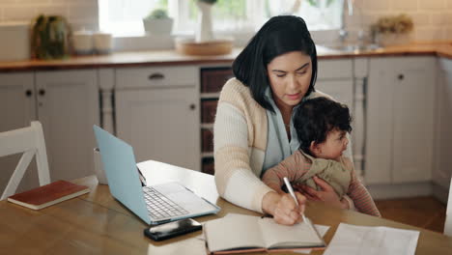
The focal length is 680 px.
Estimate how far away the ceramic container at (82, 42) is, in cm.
420.3
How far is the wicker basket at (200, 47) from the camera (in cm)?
416.4
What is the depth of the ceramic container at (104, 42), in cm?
425.4
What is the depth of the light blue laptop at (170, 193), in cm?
197.7
